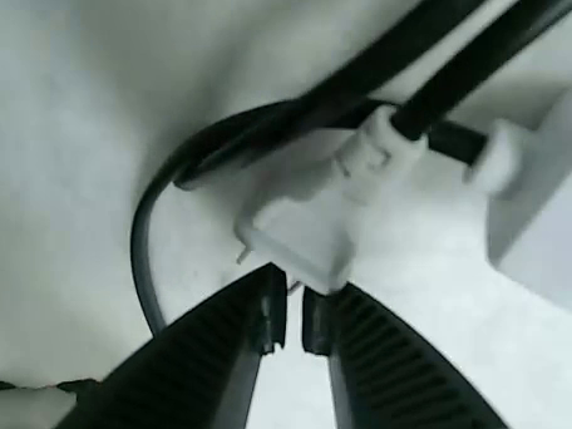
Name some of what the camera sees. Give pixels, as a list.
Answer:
- white plug (301, 230)

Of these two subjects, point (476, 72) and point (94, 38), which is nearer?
point (476, 72)

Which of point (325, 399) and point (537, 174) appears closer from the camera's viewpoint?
point (537, 174)

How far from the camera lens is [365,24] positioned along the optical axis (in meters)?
0.086

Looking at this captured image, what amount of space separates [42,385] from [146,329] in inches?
2.55

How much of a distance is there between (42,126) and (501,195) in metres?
0.089

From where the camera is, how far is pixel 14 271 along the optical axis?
0.156m

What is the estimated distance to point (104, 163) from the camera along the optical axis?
12.1cm

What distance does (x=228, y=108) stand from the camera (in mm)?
103

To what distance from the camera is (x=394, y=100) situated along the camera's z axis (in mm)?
95

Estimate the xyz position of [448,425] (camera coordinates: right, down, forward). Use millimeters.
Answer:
(24, 31, 84)

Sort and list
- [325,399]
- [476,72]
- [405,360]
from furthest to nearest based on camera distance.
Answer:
1. [325,399]
2. [405,360]
3. [476,72]

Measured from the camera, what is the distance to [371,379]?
9.4 centimetres

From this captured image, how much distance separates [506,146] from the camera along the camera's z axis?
85 millimetres

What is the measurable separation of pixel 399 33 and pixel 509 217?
0.034 m

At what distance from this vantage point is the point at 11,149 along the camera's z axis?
0.124m

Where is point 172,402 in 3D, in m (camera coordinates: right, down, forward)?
(-0.018, 0.029, 0.091)

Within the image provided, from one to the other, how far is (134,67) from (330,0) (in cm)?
3.8
